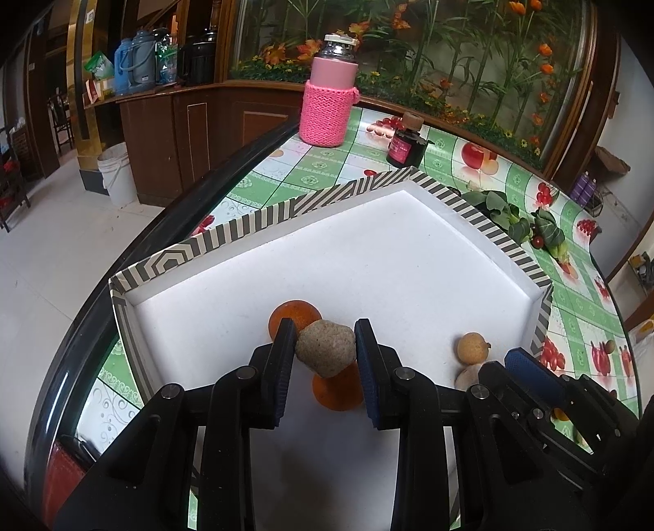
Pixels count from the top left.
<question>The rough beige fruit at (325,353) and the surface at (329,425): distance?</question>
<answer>51mm</answer>
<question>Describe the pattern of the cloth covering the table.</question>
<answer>green and white checks with fruit</answer>
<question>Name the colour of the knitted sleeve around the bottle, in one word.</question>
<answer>pink</answer>
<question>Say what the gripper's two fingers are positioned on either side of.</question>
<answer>a rough, greyish-beige round object</answer>
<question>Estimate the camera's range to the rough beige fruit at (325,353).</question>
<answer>108mm</answer>
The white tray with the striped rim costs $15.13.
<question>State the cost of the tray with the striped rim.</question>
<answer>$15.13</answer>
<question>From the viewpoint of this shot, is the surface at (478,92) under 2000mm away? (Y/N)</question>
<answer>Y</answer>
